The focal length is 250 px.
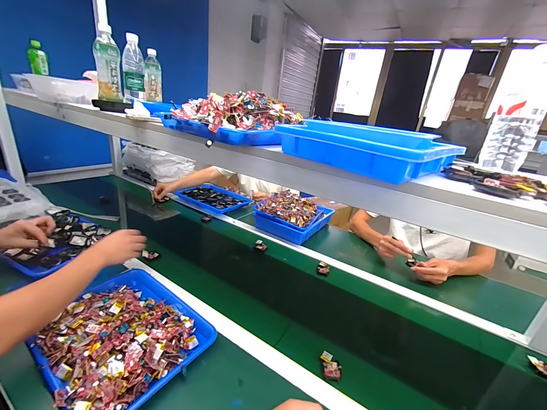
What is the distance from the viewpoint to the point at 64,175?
1.750m

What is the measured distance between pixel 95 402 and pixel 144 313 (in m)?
0.173

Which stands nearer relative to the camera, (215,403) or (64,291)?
(215,403)

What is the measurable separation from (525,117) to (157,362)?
80.3cm

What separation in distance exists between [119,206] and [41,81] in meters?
0.927

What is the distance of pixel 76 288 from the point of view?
0.523 m

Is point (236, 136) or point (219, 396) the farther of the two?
point (219, 396)

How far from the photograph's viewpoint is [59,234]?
2.469 ft

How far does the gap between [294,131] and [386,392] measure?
528mm

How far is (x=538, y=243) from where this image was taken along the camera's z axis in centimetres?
27.0

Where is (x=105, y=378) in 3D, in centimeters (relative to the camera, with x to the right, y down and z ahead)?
(-27.5, 28.4, 40.6)

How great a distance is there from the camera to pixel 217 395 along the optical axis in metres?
0.433

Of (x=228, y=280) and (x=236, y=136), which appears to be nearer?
(x=236, y=136)

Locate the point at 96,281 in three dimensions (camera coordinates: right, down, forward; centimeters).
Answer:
(-44.1, 19.0, 61.5)

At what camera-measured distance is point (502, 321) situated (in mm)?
728

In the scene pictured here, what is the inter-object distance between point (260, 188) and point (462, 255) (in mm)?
952

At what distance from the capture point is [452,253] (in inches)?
38.24

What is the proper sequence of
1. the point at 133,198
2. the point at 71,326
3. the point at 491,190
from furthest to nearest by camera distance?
the point at 133,198 → the point at 71,326 → the point at 491,190

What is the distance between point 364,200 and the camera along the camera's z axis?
358 millimetres

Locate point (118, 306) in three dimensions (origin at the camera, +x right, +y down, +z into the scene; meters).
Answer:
(-0.327, 0.214, 0.523)

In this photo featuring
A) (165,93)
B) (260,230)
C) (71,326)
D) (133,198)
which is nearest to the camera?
(71,326)

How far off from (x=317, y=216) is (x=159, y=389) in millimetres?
798

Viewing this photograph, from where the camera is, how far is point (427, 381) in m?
0.923
